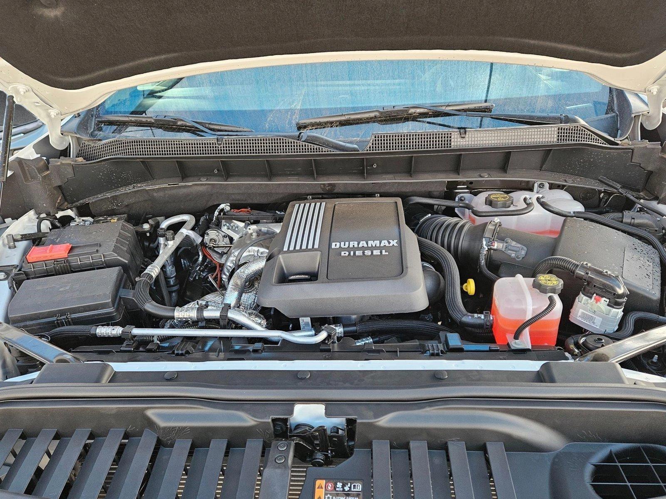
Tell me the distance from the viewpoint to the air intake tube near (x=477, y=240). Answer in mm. Approximately 1733 mm
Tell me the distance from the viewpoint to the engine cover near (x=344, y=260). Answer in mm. Approximately 1555 mm
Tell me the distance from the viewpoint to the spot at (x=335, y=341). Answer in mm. Approximately 1494 mm
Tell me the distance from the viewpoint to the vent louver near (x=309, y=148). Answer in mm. Approximately 1838 mm
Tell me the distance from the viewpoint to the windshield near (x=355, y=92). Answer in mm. Approximately 1877 mm
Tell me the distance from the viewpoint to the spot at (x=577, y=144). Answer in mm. Approximately 1795 mm
